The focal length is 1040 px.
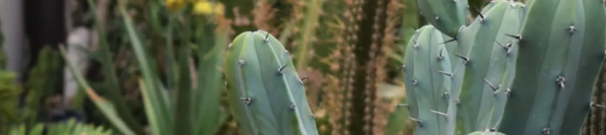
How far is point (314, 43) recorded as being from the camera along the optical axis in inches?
99.1

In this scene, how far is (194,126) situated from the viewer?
4.07 meters

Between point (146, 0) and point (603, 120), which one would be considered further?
point (146, 0)

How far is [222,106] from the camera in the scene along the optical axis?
4091mm

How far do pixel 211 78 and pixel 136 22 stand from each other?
2.53 m

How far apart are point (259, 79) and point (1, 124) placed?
403cm

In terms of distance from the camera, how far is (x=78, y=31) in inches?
261

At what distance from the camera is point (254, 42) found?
1.14 m

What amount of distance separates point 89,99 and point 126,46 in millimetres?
416

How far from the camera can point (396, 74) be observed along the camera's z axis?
166 inches

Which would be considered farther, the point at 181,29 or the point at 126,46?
the point at 126,46

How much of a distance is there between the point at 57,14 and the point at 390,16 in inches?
175

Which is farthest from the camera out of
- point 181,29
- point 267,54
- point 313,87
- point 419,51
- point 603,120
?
point 181,29

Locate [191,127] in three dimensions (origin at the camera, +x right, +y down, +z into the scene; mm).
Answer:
(-427, 230, 3968)

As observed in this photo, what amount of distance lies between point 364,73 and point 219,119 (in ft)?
6.83

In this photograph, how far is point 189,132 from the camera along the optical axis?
3963mm

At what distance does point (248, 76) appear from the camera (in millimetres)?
1131

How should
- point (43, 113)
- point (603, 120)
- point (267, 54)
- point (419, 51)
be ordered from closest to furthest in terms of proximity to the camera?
point (267, 54)
point (419, 51)
point (603, 120)
point (43, 113)

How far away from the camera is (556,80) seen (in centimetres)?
100

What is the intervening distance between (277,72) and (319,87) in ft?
4.90

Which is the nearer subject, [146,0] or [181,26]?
[181,26]

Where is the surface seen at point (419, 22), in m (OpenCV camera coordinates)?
(0.27, -0.11, 2.42)

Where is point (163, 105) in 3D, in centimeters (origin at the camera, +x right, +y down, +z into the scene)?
(-56, 15, 419)
